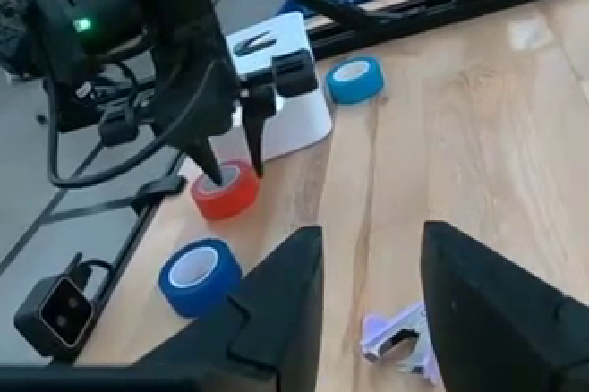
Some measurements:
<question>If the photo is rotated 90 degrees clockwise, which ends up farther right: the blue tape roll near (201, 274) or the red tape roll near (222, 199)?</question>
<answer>The red tape roll</answer>
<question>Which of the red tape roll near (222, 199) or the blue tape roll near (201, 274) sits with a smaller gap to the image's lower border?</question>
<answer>The blue tape roll</answer>
